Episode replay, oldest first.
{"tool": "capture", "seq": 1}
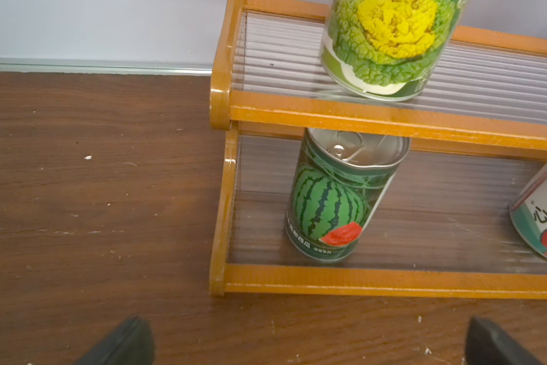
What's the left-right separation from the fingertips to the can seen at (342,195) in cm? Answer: Seen from the wrist camera, the can seen at (342,195) is offset from the fingertips by 2.7 centimeters right.
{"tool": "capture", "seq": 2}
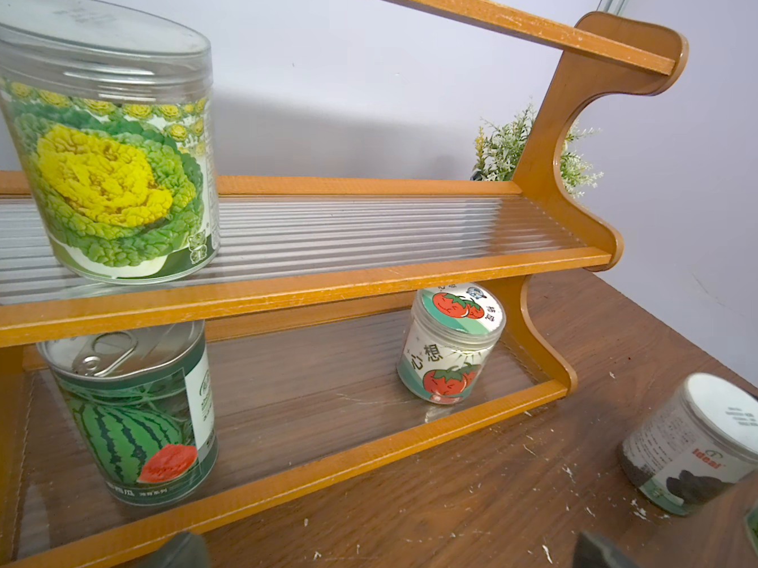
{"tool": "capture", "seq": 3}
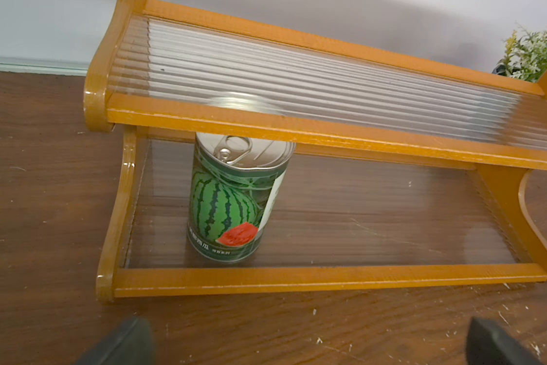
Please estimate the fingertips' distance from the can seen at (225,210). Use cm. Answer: The can seen at (225,210) lies roughly 16.5 centimeters from the fingertips.
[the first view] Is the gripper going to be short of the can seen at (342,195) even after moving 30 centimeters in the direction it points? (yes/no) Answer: no
